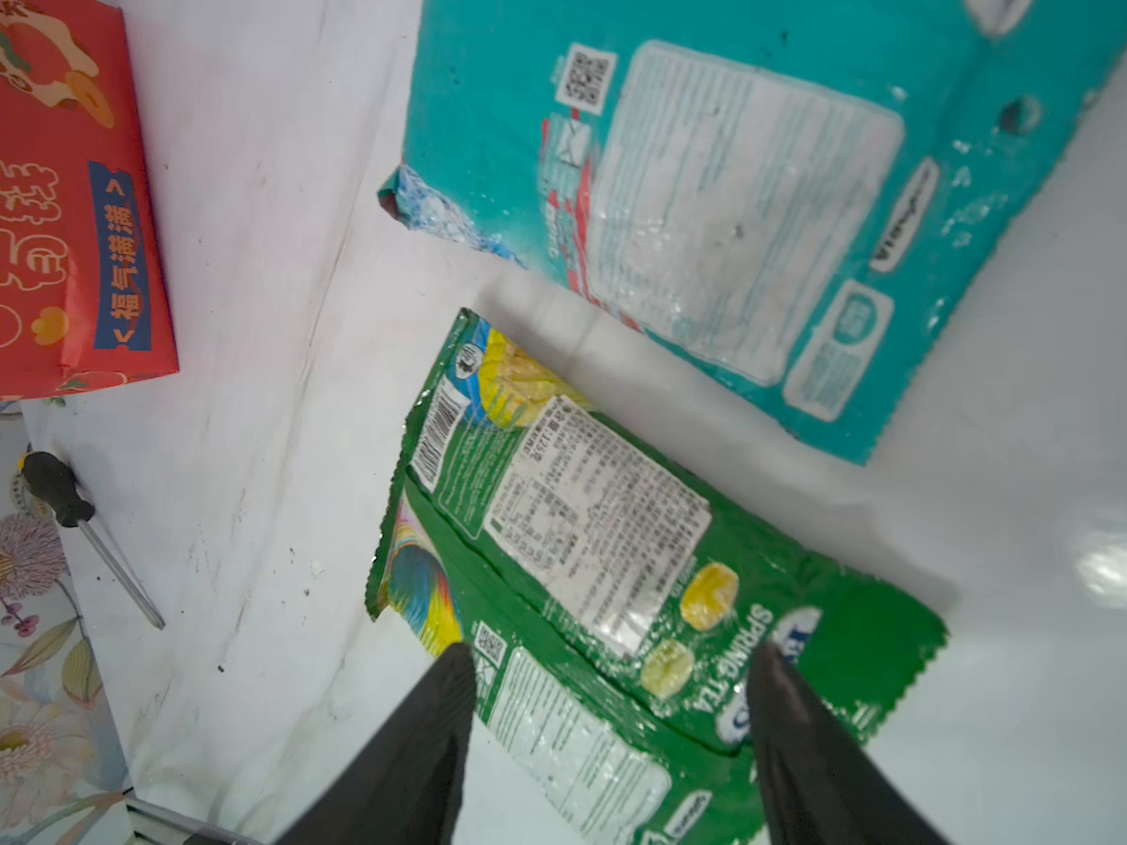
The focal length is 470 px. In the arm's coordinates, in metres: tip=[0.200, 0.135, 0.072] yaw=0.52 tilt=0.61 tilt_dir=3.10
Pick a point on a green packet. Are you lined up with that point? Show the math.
Green packet: at (608, 527)
Going straight down, the gripper lands at: (666, 589)
Offset right in the image ≈ -0.019 m
Offset up in the image ≈ 0.012 m
Image right, in the arm's axes = (cos(yaw), sin(yaw)) = (cos(0.52), sin(0.52)) = (0.868, 0.497)
Image up, in the arm's axes = (-sin(yaw), cos(yaw)) = (-0.497, 0.868)
Move = offset right × image right + offset up × image up = -0.019 × (0.868, 0.497) + 0.012 × (-0.497, 0.868) = (-0.022, 0.001) m
Target = tip + move = (0.200, 0.135) + (-0.022, 0.001) = (0.178, 0.136) m
Distance to move = √((-0.022)² + 0.001²) = 0.022 m
Lined up (within 0.02 m)? 0.022 ≥ 0.02, so no
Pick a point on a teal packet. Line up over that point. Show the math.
Teal packet: at (717, 184)
Going straight down, the gripper lands at: (666, 589)
Offset right in the image ≈ 0.010 m
Offset up in the image ≈ 0.092 m
Image right, in the arm's axes = (cos(yaw), sin(yaw)) = (cos(0.52), sin(0.52)) = (0.868, 0.497)
Image up, in the arm's axes = (-sin(yaw), cos(yaw)) = (-0.497, 0.868)
Move = offset right × image right + offset up × image up = 0.010 × (0.868, 0.497) + 0.092 × (-0.497, 0.868) = (-0.037, 0.085) m
Target = tip + move = (0.200, 0.135) + (-0.037, 0.085) = (0.163, 0.220) m
Distance to move = √((-0.037)² + 0.085²) = 0.093 m
Lined up already (within 0.02 m)? 0.093 ≥ 0.02, so no
